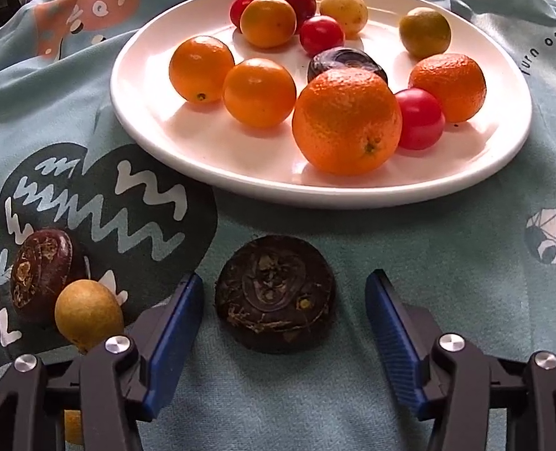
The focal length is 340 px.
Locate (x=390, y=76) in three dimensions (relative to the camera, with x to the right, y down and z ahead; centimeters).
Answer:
(7.3, -9.5, 19.6)

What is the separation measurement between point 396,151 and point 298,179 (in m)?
0.052

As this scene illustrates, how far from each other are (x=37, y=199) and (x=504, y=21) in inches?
15.71

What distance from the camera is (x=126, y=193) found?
14.1 cm

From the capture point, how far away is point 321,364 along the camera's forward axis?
4.29 inches

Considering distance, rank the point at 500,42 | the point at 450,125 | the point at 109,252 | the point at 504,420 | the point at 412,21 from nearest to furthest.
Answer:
the point at 504,420, the point at 109,252, the point at 450,125, the point at 412,21, the point at 500,42

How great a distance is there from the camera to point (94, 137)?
0.547 ft

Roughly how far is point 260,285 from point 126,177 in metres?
0.084

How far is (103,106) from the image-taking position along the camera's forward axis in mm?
181

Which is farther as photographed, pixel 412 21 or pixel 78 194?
pixel 412 21

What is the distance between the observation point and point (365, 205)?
10.9 centimetres

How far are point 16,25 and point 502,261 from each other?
17.74 inches

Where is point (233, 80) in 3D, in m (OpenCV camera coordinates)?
(-0.022, -0.069, 0.151)

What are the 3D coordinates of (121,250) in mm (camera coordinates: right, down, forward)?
(-65, 12, 131)

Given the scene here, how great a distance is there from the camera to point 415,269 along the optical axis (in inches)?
4.83

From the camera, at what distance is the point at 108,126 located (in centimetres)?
16.3

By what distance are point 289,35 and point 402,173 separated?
0.435 feet

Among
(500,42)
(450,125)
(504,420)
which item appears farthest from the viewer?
(500,42)

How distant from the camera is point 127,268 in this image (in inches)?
5.04

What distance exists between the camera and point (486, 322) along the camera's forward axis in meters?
0.106

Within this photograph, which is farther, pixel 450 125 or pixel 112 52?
pixel 112 52

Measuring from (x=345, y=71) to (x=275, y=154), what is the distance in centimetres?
5.2
